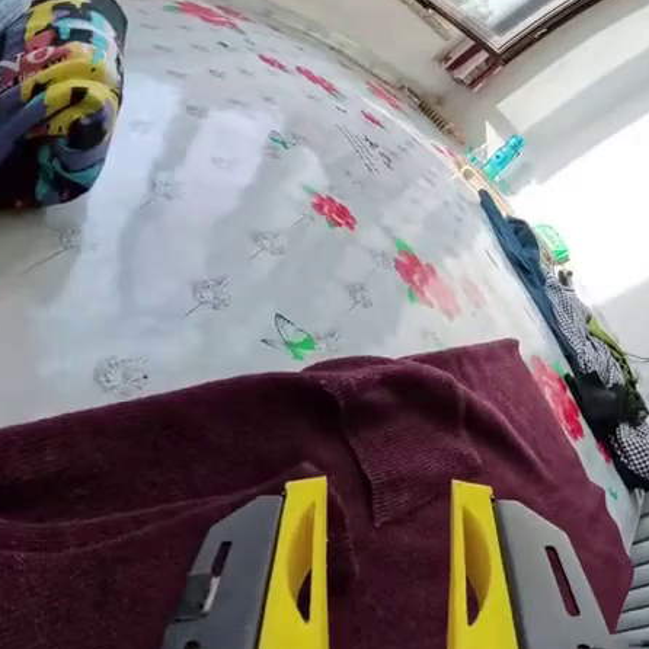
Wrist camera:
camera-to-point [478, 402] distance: 0.481 meters
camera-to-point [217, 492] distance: 0.248 meters
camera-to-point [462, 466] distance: 0.406 meters
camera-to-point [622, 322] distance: 1.601 meters
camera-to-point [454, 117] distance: 2.173 meters
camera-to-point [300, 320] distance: 0.430 meters
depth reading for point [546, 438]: 0.610 meters
